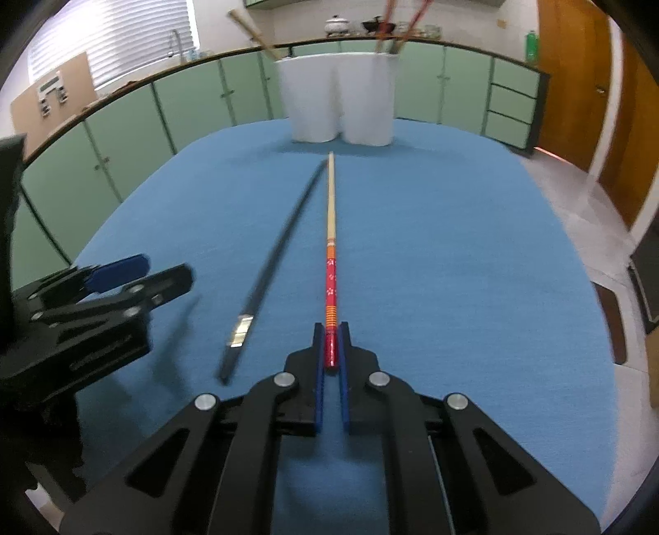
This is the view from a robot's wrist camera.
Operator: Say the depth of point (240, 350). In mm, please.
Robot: 130
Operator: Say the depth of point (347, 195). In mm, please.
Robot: 217
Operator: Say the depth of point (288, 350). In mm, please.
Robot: 128
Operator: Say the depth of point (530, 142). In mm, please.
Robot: 1308
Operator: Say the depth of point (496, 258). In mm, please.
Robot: 158
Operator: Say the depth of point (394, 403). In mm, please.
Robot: 65
